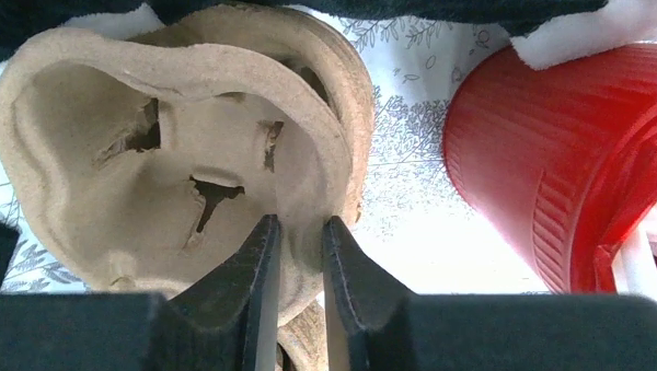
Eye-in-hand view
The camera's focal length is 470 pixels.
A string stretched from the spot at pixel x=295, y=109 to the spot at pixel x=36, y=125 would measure 7.7 cm.
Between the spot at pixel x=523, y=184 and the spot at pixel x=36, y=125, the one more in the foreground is the spot at pixel x=36, y=125.
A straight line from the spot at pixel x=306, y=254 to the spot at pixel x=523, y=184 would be 8.3 cm long.
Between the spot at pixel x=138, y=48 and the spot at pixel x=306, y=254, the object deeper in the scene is the spot at pixel x=306, y=254.
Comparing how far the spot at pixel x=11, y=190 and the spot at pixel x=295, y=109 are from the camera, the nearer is the spot at pixel x=295, y=109.
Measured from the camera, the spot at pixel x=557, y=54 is 17.6 cm away.
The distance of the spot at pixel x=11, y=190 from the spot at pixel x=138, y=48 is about 19.2 cm.
